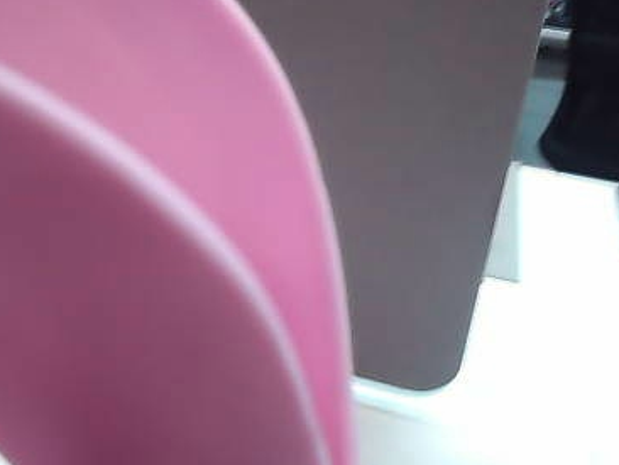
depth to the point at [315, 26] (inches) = 18
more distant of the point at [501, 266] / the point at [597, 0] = point at [597, 0]
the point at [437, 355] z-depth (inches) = 20
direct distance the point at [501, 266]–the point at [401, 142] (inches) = 16
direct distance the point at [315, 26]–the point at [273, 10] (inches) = 1
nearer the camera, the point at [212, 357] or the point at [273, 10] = point at [212, 357]
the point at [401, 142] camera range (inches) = 18
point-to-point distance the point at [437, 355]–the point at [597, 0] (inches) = 94
